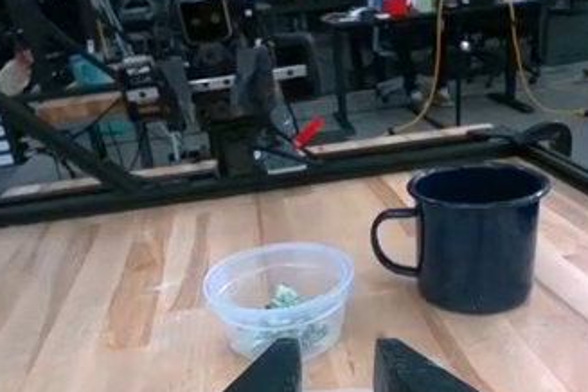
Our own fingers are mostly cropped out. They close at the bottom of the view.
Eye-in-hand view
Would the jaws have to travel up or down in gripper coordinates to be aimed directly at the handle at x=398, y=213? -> Down.
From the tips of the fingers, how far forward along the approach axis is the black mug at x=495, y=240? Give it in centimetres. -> Approximately 29.4 centimeters.
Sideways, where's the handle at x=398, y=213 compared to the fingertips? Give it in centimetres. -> 7.0 centimeters to the right.
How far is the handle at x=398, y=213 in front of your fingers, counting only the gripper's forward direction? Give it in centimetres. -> Approximately 34.9 centimeters.
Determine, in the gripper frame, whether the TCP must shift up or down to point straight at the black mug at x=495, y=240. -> Down.
